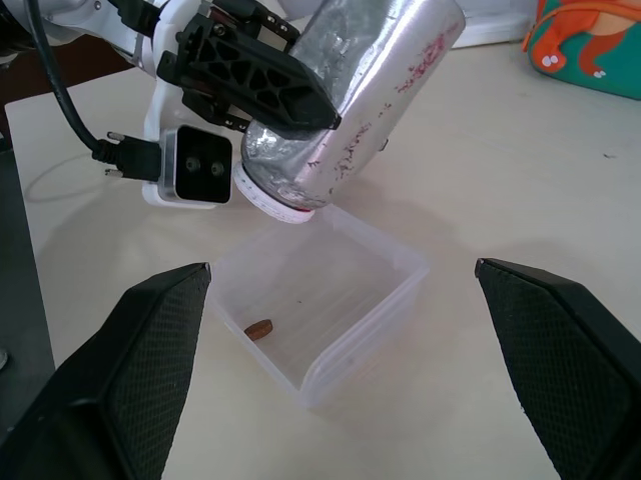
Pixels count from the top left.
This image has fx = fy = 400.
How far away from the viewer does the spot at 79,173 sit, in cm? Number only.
43.1
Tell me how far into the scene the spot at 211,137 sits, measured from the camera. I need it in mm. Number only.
223
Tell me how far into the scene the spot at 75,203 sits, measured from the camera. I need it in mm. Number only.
389
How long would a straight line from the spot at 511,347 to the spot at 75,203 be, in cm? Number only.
41.7
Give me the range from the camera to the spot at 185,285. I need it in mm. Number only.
84
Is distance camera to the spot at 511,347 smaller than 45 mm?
No.
